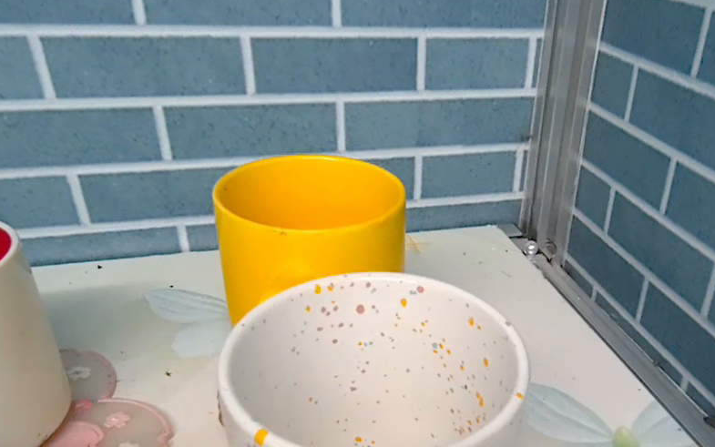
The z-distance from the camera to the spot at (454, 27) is 19.7 in.
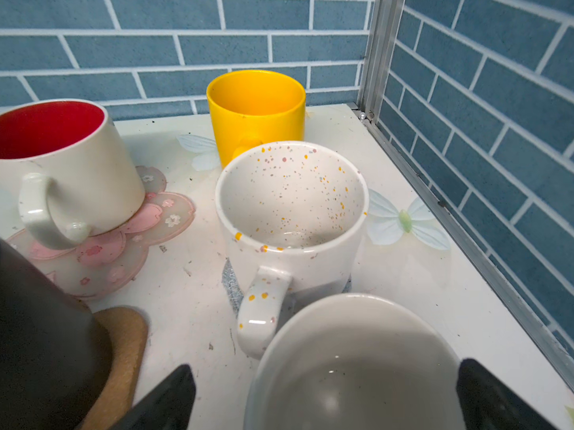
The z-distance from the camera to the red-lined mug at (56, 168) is 8.3 in.
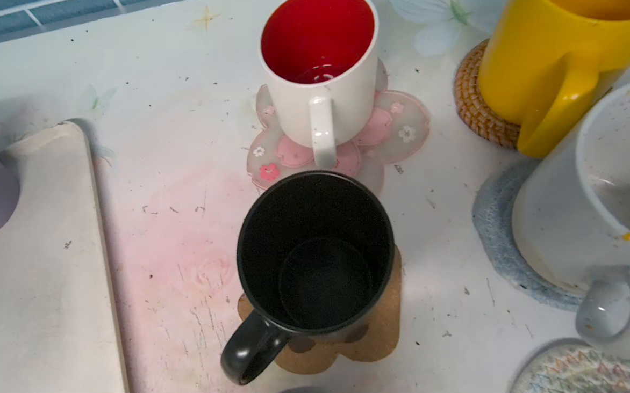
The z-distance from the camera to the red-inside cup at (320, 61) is 13.0 in.
